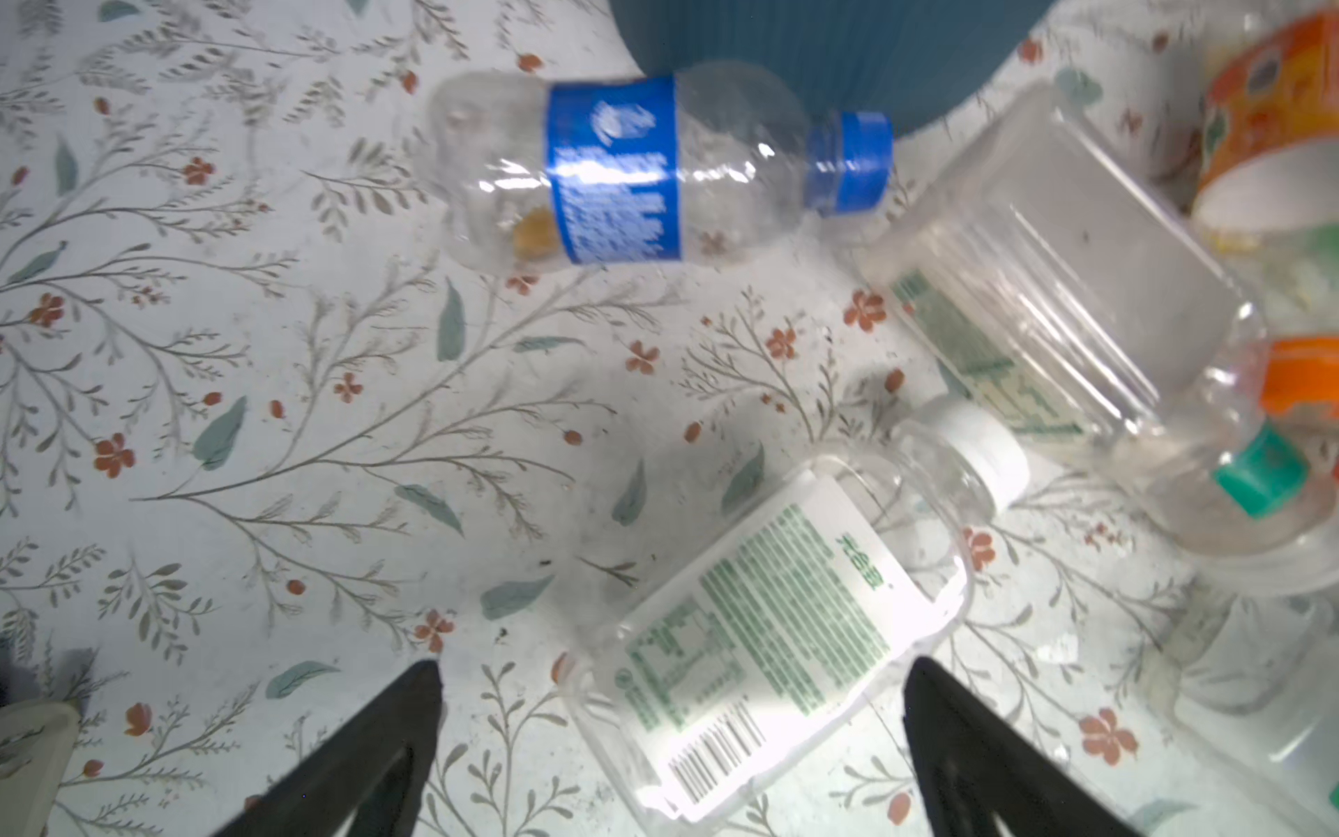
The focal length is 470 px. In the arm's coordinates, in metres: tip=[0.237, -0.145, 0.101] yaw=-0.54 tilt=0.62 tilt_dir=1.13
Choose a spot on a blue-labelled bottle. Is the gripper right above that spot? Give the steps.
Blue-labelled bottle: pixel (685, 167)
Spot straight below the gripper: (677, 624)
Error right in the image ≈ 0.004 m
Error up in the image ≈ 0.131 m
Image right, in the arm's axes = (cos(yaw), sin(yaw)) = (cos(-0.54), sin(-0.54)) = (0.858, -0.514)
Image up, in the arm's axes = (-sin(yaw), cos(yaw)) = (0.514, 0.858)
Move = error right × image right + error up × image up = 0.004 × (0.858, -0.514) + 0.131 × (0.514, 0.858) = (0.071, 0.110) m
New position = tip + move = (0.237, -0.145) + (0.071, 0.110) = (0.308, -0.035) m
Length of the move = √(0.071² + 0.110²) = 0.131 m
Lined up (within 0.02 m)? 0.131 ≥ 0.02, so no
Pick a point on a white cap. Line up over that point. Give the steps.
White cap: pixel (987, 463)
Spot straight below the gripper: (677, 624)
Error right in the image ≈ 0.096 m
Error up in the image ≈ 0.045 m
Image right, in the arm's axes = (cos(yaw), sin(yaw)) = (cos(-0.54), sin(-0.54)) = (0.858, -0.514)
Image up, in the arm's axes = (-sin(yaw), cos(yaw)) = (0.514, 0.858)
Move = error right × image right + error up × image up = 0.096 × (0.858, -0.514) + 0.045 × (0.514, 0.858) = (0.105, -0.011) m
New position = tip + move = (0.237, -0.145) + (0.105, -0.011) = (0.342, -0.156) m
Length of the move = √(0.105² + (-0.011)²) = 0.106 m
Lined up already (within 0.02 m)? 0.106 ≥ 0.02, so no
